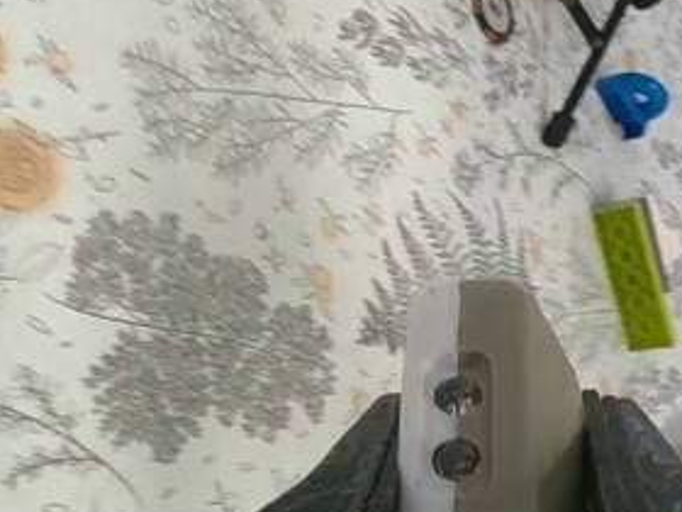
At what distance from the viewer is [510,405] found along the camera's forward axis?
0.11m

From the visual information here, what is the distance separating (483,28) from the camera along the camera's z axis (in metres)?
0.59

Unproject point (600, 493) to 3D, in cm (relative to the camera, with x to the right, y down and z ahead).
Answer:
(2.6, 2.4, 10.3)

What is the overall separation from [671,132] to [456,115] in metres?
0.28

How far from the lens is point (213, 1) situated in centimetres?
43.9

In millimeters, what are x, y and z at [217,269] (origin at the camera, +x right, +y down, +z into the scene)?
(-45, 5, 417)

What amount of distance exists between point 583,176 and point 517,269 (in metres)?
0.11

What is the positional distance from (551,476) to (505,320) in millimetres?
19

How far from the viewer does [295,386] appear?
438mm

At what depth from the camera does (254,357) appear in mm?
424

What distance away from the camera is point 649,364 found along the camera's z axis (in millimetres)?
686

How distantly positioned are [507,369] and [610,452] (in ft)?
0.05

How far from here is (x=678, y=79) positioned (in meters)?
0.80

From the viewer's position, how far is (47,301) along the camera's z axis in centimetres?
36.2

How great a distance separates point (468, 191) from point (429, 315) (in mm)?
439

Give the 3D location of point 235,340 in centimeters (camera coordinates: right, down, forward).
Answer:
(-3.9, 3.3, 41.8)

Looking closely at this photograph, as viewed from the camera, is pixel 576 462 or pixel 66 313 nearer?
pixel 576 462

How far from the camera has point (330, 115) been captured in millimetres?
480

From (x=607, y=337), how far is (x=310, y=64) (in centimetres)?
28.4
